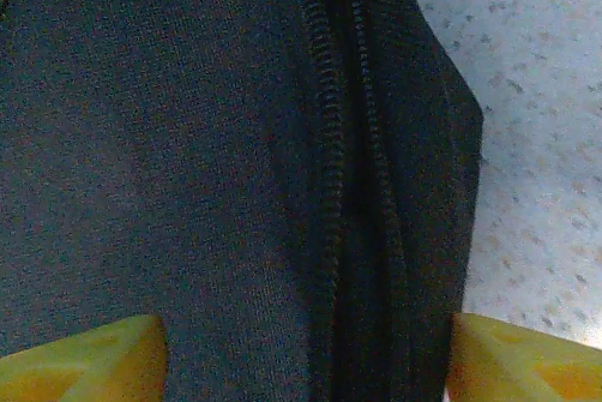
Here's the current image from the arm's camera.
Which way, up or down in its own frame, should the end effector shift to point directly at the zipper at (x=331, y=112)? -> Up
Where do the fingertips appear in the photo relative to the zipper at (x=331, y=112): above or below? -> Below
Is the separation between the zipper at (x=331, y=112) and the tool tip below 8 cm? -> Yes
